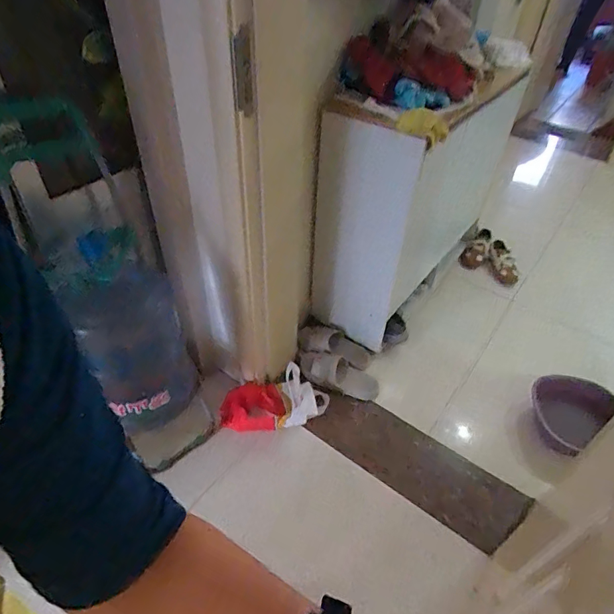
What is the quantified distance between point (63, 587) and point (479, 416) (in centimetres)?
154.0

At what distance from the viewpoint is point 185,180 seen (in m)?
1.043

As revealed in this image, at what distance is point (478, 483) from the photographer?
128.1cm

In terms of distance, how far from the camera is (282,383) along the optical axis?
1429mm

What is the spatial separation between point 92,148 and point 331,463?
3.348 feet

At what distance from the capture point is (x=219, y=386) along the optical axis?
1.429 meters

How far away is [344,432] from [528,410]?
2.082 feet

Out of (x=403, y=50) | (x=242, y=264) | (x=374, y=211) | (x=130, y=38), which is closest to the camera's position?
(x=130, y=38)

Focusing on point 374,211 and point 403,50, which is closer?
point 403,50

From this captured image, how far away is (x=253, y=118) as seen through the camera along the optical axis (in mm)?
860

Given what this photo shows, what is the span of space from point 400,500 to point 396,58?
3.916 ft

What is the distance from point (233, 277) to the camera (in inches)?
45.86

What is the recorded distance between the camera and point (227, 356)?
1.577 meters

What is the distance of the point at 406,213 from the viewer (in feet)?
4.439

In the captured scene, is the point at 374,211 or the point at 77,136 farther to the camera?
the point at 374,211

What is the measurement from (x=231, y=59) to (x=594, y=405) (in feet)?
4.456

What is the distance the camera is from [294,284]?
154.2 centimetres

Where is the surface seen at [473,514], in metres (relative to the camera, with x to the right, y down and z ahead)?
(0.452, 0.564, 1.202)

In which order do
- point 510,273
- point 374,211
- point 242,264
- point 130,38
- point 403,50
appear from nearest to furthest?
1. point 130,38
2. point 242,264
3. point 403,50
4. point 374,211
5. point 510,273

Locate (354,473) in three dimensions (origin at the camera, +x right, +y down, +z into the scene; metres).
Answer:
(0.139, 0.491, 1.304)

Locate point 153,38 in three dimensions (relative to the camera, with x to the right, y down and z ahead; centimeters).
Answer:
(-29.4, -51.5, 84.9)

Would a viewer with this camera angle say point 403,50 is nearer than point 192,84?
No

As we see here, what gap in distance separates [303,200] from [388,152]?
13.33 inches
